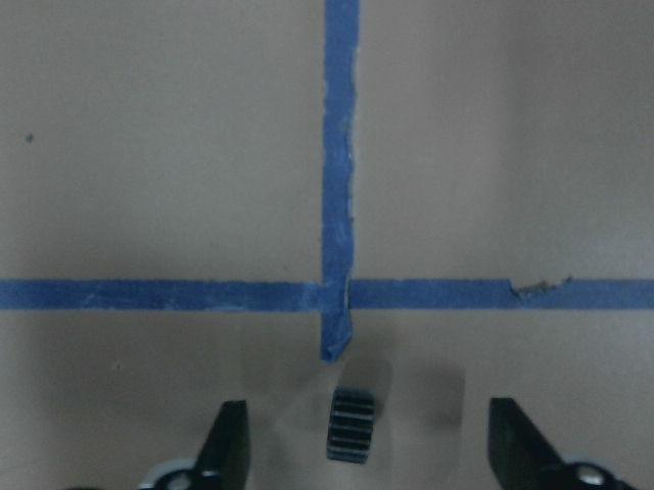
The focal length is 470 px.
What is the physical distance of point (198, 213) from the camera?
14.5cm

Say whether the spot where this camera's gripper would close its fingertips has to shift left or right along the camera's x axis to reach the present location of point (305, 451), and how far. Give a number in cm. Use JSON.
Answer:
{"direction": "left", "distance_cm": 2.1}

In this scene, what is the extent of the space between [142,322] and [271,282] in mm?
43

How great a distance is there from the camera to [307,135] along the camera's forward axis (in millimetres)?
142

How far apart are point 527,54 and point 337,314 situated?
9.6 cm

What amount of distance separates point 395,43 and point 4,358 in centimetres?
15.8

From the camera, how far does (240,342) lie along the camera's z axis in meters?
0.153

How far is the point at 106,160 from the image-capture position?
0.143 meters

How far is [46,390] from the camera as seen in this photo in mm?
155

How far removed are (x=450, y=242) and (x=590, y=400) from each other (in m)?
0.072

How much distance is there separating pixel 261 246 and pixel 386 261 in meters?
0.039

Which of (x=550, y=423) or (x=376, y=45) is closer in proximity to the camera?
(x=376, y=45)

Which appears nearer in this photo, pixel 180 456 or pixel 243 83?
pixel 243 83

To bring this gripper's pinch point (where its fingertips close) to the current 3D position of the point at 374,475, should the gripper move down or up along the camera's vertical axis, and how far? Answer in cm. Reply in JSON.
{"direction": "down", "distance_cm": 2.0}

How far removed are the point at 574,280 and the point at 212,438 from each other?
4.66 inches

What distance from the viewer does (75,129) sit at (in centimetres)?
14.1

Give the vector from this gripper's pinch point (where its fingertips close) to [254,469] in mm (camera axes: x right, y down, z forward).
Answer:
(-38, 18, 0)

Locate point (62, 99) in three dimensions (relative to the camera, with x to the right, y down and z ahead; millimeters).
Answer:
(-79, -44, 140)

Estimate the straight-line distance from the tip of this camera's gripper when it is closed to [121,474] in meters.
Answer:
0.086

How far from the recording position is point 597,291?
0.493 ft

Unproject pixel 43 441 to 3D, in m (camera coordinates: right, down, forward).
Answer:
(-0.096, 0.065, 0.158)

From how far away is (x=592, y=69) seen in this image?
0.455ft

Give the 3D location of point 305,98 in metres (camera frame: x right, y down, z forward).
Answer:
(-0.007, -0.044, 0.140)

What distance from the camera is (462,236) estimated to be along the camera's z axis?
0.147m
